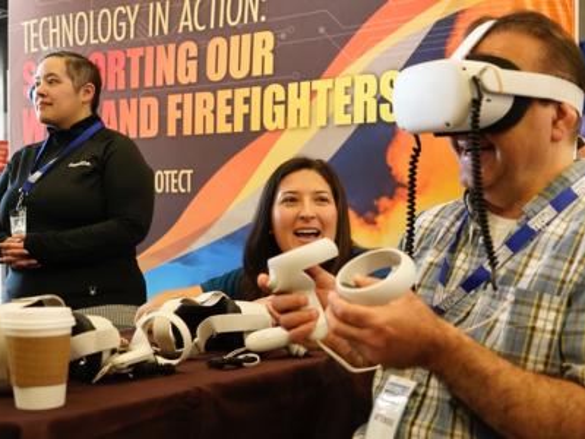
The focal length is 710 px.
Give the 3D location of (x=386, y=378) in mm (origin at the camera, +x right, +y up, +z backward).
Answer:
(183, -308, -1374)

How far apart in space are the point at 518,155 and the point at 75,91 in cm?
183

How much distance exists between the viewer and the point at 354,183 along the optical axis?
3998 mm

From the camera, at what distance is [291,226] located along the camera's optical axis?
7.90 ft

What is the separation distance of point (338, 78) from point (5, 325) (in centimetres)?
326

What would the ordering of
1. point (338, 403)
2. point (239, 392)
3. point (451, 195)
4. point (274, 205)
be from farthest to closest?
point (451, 195)
point (274, 205)
point (338, 403)
point (239, 392)

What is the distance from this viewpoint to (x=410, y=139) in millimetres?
3798

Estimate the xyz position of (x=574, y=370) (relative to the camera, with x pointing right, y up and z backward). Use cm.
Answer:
(43, -23, -108)

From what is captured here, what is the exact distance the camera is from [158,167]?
4729mm

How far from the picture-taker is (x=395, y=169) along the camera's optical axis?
12.7 feet

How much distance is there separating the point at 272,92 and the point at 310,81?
265 millimetres

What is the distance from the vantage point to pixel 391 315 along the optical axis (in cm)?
102

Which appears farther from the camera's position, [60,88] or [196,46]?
[196,46]

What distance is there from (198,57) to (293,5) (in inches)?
29.7

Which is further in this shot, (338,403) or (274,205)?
(274,205)

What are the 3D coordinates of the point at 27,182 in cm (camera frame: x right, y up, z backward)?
(-95, 13, -251)

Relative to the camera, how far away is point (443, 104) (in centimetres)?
121

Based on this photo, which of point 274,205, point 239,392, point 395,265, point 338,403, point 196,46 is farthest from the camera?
point 196,46

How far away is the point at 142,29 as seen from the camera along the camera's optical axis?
188 inches

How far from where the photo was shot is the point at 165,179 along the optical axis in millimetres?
4699

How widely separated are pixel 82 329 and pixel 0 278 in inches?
287

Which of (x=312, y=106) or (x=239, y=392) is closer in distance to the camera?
(x=239, y=392)

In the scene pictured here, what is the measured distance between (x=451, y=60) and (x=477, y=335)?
18.8 inches
